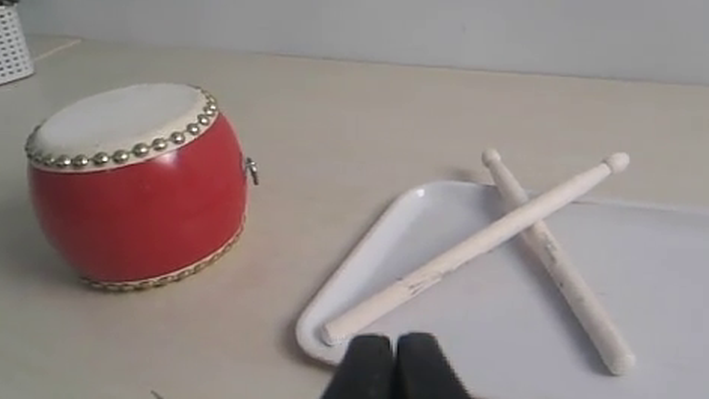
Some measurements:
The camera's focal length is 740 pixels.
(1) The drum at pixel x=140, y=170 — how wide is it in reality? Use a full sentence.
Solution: The drum at pixel x=140, y=170 is approximately 13.2 cm in width.
